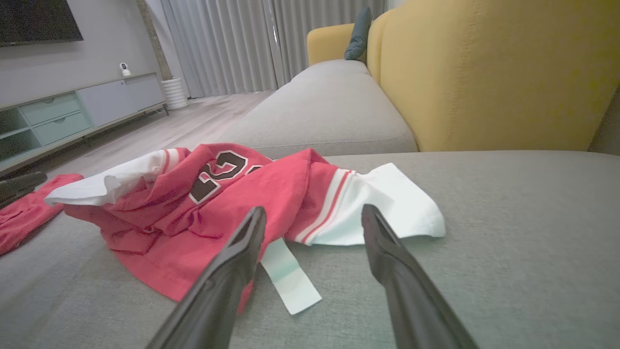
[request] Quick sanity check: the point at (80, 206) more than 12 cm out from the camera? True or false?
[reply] True
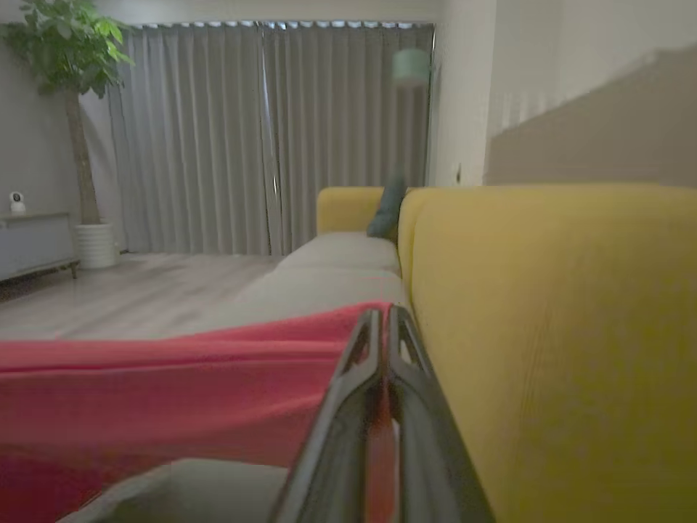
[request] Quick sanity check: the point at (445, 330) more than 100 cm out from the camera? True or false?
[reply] False
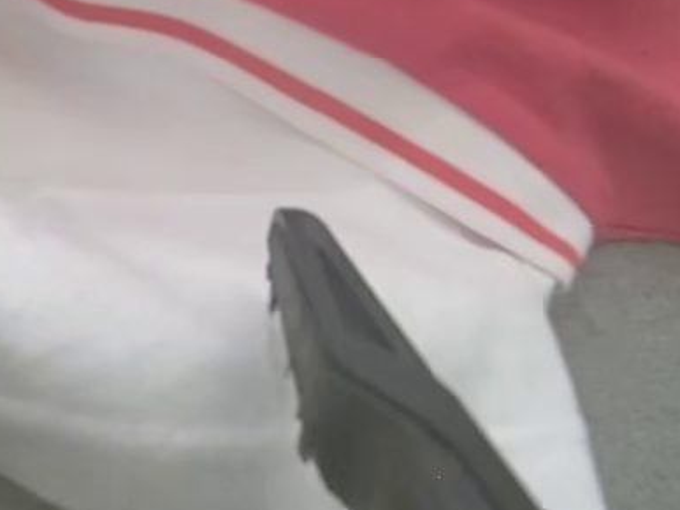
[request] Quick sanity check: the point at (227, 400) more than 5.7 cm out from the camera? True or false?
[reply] True
